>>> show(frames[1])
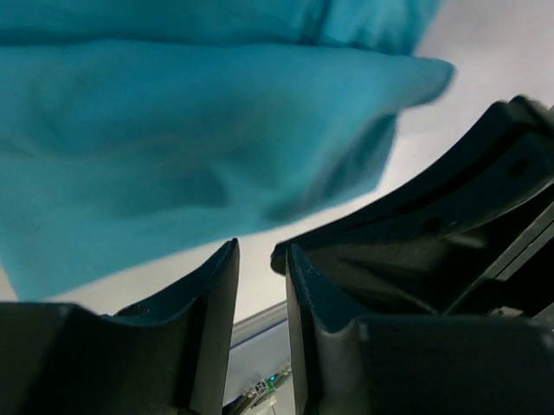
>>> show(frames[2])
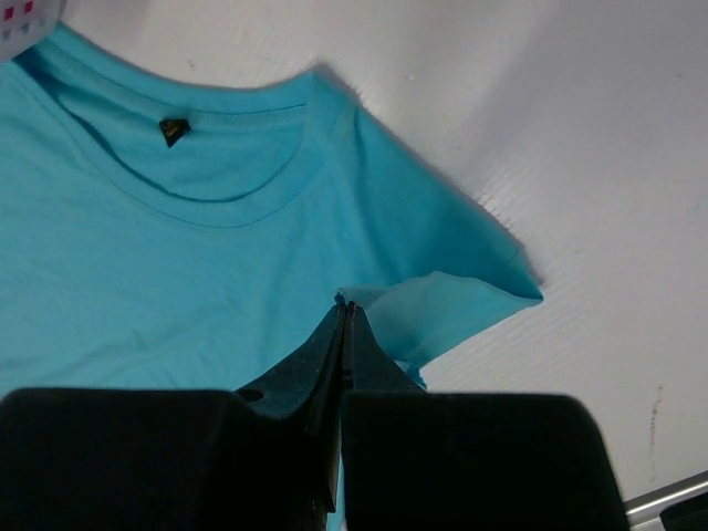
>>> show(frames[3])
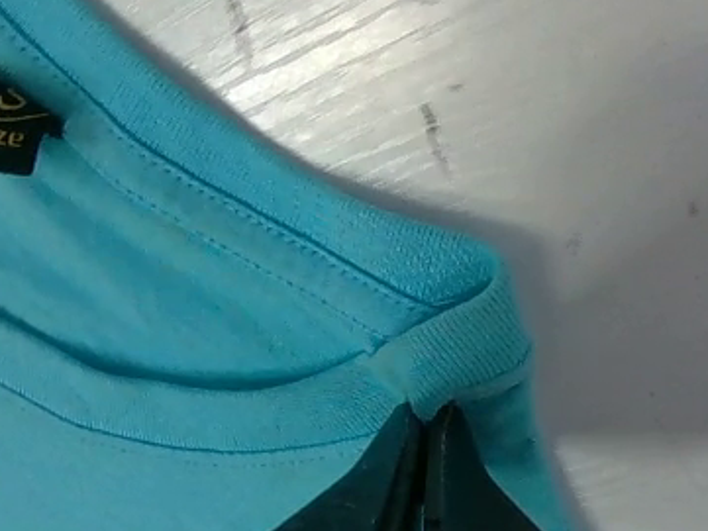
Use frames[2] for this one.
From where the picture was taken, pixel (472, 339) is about 10.9 inches away.
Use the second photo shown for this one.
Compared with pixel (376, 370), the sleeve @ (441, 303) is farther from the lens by 6.3 inches.
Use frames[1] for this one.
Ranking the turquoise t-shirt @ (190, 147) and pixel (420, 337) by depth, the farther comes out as the turquoise t-shirt @ (190, 147).
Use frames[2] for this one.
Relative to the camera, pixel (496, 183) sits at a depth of 8.7 inches.
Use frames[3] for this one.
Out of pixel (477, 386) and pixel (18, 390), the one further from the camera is pixel (18, 390).
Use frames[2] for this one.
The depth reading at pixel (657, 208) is 8.3 inches.
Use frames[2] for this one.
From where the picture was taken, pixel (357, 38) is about 7.9 inches away.
